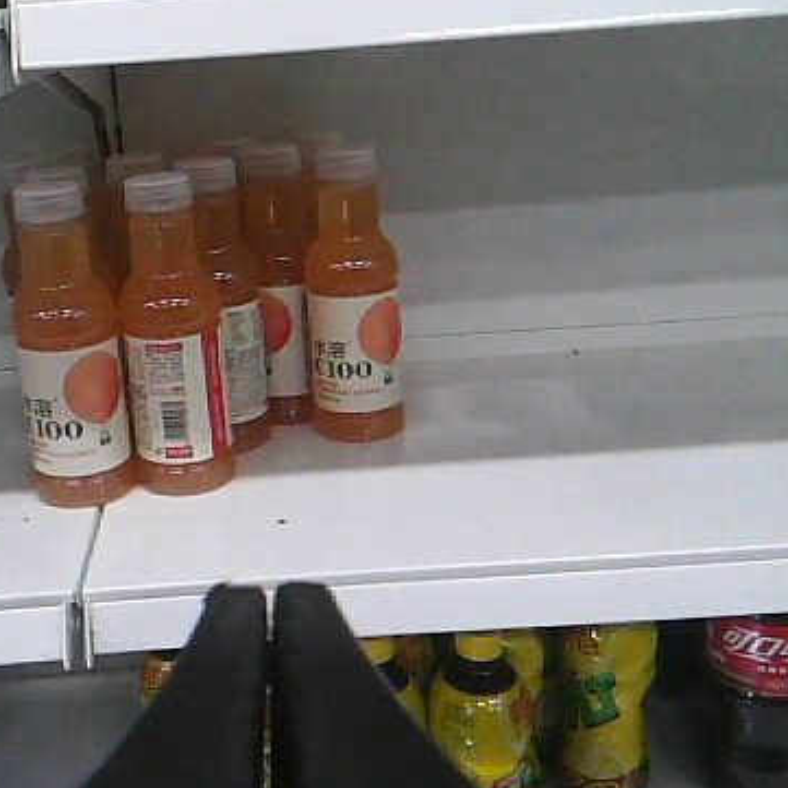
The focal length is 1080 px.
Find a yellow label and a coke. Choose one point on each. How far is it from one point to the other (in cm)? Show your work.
Yellow label: pixel (607, 658), depth ≈ 75.5 cm
Coke: pixel (762, 658), depth ≈ 75.1 cm
Offset across the image ≈ 10.5 cm
Depth offset = 75.5 − 75.1 = 0.4 cm
Total distance = √(offset across the image² + depth offset²) = √(10.5² + 0.4²) = 10.5 cm
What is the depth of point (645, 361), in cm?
85.3
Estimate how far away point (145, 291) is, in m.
0.65
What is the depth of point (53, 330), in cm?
64.1
